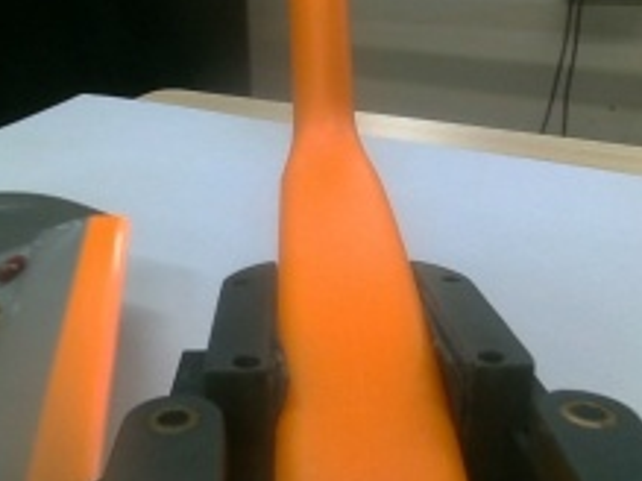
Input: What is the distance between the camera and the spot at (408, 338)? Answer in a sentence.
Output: Its depth is about 8.9 cm.
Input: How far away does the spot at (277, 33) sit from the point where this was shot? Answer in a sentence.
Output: The camera is 158.7 cm from the spot at (277, 33).
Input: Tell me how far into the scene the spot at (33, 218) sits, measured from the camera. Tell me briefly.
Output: Roughly 28.3 cm from the viewpoint.
